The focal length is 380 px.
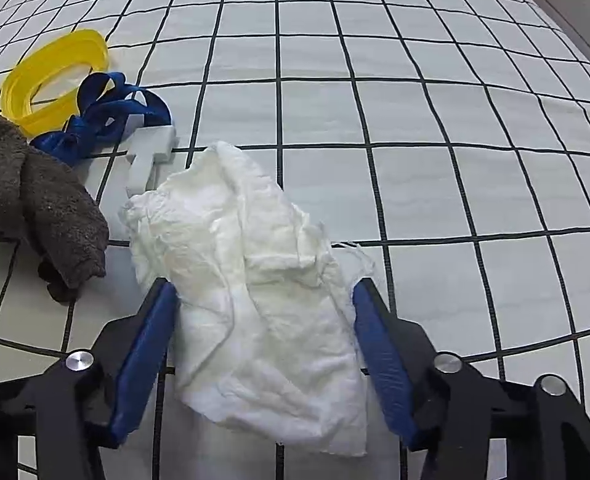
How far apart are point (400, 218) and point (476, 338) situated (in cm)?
5.4

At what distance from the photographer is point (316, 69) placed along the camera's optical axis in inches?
7.29

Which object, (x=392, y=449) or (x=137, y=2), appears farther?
(x=137, y=2)

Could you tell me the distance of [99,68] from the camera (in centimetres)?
17.7

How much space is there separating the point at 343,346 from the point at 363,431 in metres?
0.028

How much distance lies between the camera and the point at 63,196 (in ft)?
0.310

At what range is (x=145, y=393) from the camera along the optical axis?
80 millimetres

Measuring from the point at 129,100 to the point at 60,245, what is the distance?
93 mm

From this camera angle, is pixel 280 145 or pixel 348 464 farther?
pixel 280 145

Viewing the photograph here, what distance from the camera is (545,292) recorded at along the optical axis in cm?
12.7

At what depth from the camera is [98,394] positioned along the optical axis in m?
0.068

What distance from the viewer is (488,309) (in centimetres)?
12.5

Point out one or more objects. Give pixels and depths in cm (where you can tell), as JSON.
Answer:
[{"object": "crumpled white tissue", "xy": [261, 286], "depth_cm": 11.1}, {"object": "checked tablecloth", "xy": [446, 101], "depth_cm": 17.6}, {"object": "yellow ring", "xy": [49, 71]}, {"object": "blue strap", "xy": [104, 120], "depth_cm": 15.5}]

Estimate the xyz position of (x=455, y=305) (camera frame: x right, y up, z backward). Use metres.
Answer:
(0.058, -0.024, -0.127)

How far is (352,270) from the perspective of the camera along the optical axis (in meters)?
0.133

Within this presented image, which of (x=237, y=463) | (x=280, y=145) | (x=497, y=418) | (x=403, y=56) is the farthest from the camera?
(x=403, y=56)

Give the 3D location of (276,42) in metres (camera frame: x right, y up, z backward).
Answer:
(-0.009, 0.113, -0.198)

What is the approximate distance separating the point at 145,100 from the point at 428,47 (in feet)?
0.549
